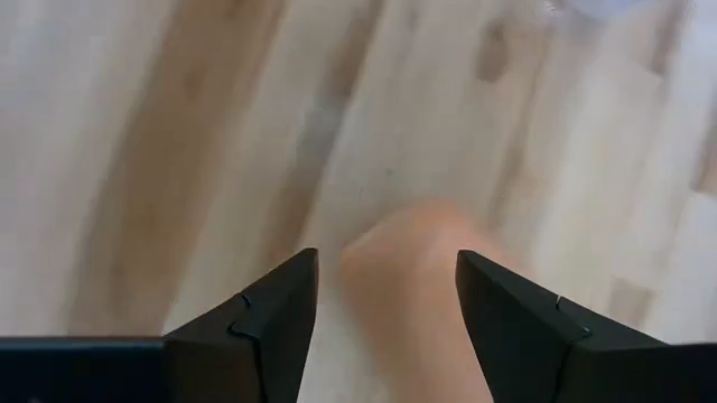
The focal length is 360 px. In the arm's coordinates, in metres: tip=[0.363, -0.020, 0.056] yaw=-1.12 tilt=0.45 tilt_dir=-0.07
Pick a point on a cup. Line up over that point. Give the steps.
Cup: pixel (413, 263)
Going straight down, the gripper lands at: (350, 248)
Error right in the picture ~ 0.033 m
Error up in the picture ~ -0.008 m
Picture right, in the arm's axes = (cos(yaw), sin(yaw)) = (cos(-1.12), sin(-1.12)) = (0.436, -0.900)
Picture up, in the arm's axes = (-sin(yaw), cos(yaw)) = (0.900, 0.436)
Move = error right * picture right + error up * picture up = 0.033 * (0.436, -0.900) + (-0.008) * (0.900, 0.436) = (0.007, -0.033) m
Goal = tip + move = (0.363, -0.020) + (0.007, -0.033) = (0.370, -0.053) m
Length of the move = sqrt(0.007**2 + (-0.033)**2) = 0.034 m
Lined up before moving (within 0.02 m)? 0.034 >= 0.02, so no
